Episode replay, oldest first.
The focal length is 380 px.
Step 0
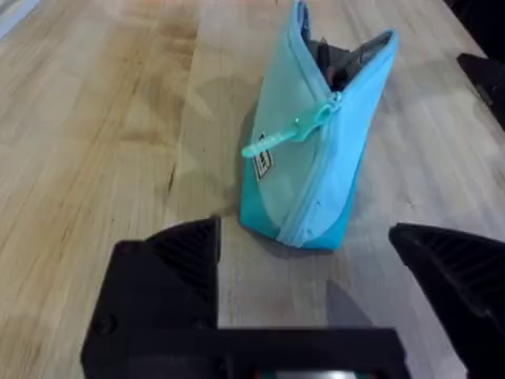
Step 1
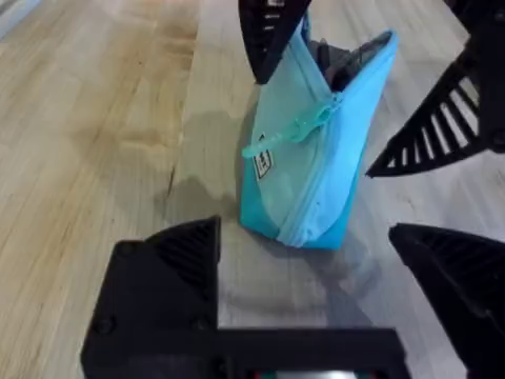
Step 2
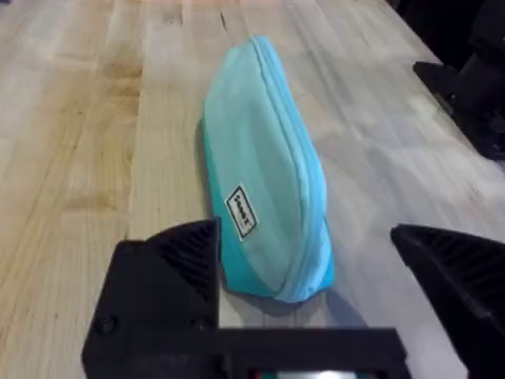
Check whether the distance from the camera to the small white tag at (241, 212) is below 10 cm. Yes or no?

No.

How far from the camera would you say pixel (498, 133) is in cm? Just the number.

47.1

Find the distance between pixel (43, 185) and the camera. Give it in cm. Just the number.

27.5

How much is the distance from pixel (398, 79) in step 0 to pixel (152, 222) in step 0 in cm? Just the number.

38.4

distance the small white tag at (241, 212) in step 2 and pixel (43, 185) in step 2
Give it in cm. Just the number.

15.3

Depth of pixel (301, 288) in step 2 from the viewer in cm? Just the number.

22.5

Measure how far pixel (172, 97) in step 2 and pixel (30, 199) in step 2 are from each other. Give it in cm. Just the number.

17.8

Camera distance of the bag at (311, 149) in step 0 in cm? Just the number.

23.6

